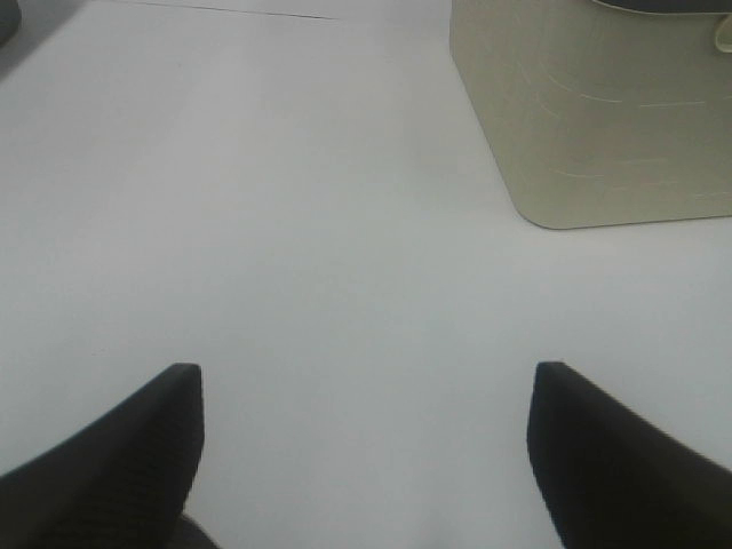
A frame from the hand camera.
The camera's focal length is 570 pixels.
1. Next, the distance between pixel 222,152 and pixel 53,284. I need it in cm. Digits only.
17.8
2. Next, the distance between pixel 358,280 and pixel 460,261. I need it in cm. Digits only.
8.1
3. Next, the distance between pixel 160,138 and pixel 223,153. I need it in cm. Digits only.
6.2
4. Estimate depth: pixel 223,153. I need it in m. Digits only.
0.514
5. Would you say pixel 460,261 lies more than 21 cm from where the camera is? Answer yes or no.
yes
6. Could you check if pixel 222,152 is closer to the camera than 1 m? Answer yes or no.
yes
